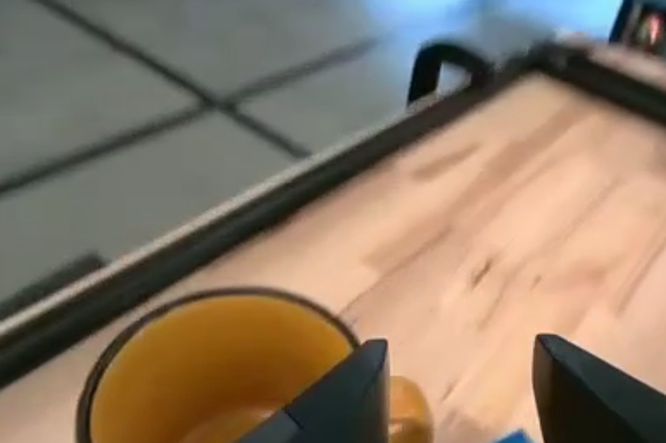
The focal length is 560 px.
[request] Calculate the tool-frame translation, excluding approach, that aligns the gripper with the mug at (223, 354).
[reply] 101 millimeters left / 80 millimeters down
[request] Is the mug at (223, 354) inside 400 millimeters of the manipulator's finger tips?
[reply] yep
